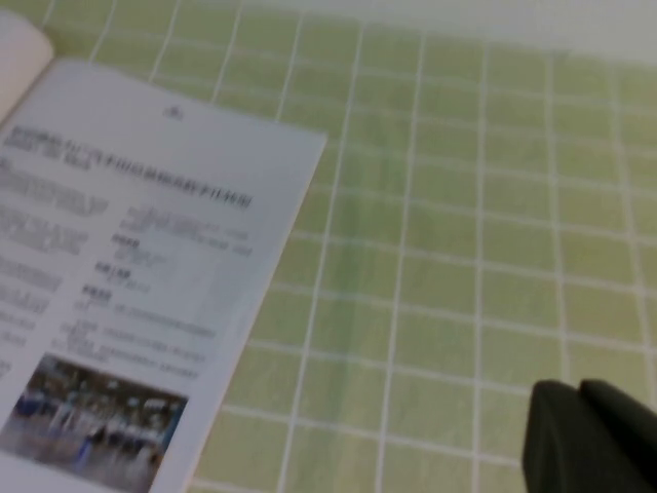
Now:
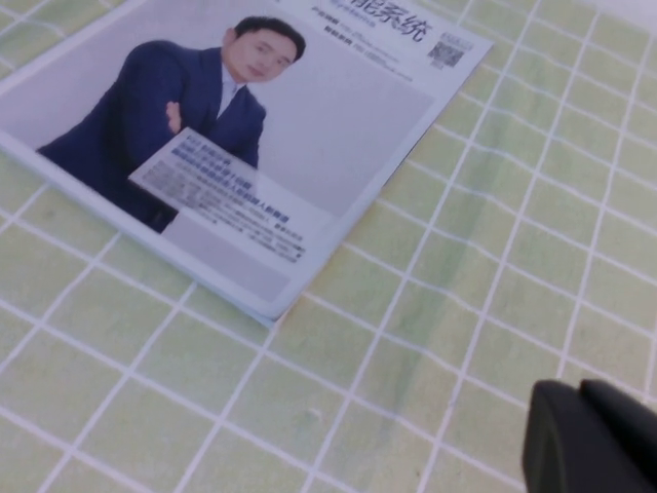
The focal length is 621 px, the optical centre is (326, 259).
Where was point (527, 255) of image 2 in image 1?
[408, 353]
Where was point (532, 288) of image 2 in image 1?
[421, 390]
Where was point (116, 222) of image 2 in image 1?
out of view
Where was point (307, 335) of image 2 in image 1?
out of view
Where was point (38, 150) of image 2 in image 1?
out of view
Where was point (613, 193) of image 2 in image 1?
[480, 246]
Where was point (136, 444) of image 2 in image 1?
out of view
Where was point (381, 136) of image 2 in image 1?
[232, 270]
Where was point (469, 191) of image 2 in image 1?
[336, 300]
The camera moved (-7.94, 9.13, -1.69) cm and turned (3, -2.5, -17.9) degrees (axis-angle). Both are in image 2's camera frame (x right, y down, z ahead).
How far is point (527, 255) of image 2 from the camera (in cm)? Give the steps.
Match in image 1: (408, 353)
Lens distortion: small
Without the rotation = (408, 353) rotated by (-3, 2.5, 17.9) degrees = (398, 412)
Parallax in y = 412 - 255 = 157 px
Pixels from centre = 412 - 259 = 153 px
Depth = (focal length * move down - pixels from centre * move ahead) / parallax = (621 * 9.13 - 153 * (-1.69)) / 157 = (5669.73 - (-258.57)) / 157 = 5928.3 / 157 = 37.8 cm
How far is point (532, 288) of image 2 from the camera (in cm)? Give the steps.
Match in image 1: (421, 390)
Lens distortion: small
Without the rotation = (421, 390) rotated by (-3, 2.5, 17.9) degrees = (399, 452)
Parallax in y = 452 - 288 = 164 px
Pixels from centre = 452 - 259 = 193 px
Depth = (focal length * move down - pixels from centre * move ahead) / parallax = (621 * 9.13 - 193 * (-1.69)) / 164 = (5669.73 - (-326.17)) / 164 = 5995.9 / 164 = 36.6 cm
